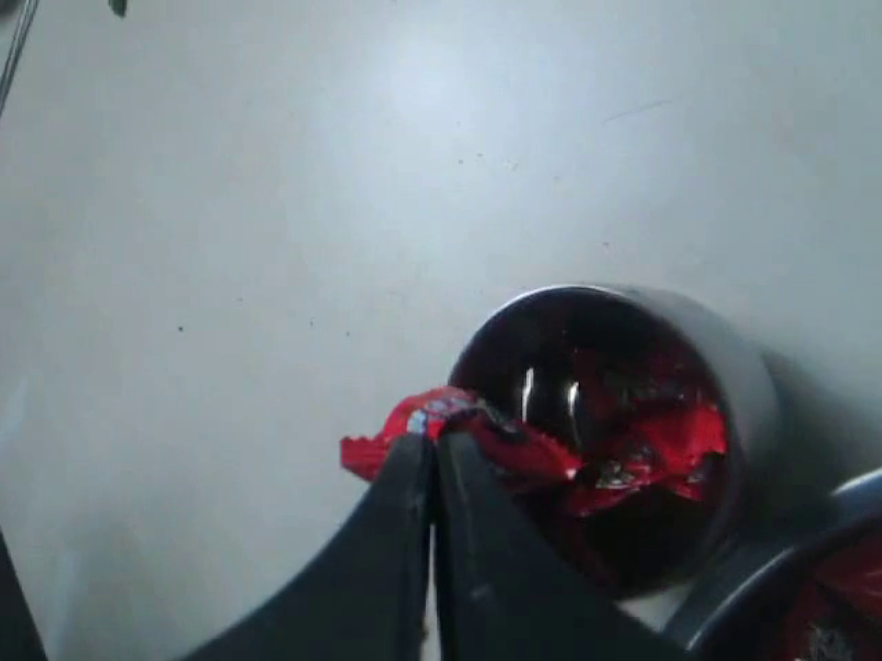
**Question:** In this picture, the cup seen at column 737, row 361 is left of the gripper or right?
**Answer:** right

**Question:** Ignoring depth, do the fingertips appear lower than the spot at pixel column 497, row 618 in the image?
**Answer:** no

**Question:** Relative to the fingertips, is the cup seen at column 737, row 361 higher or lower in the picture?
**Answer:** higher

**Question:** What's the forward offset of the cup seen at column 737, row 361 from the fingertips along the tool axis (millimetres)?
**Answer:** 38 millimetres

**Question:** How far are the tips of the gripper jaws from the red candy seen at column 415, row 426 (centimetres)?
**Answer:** 1.1 centimetres

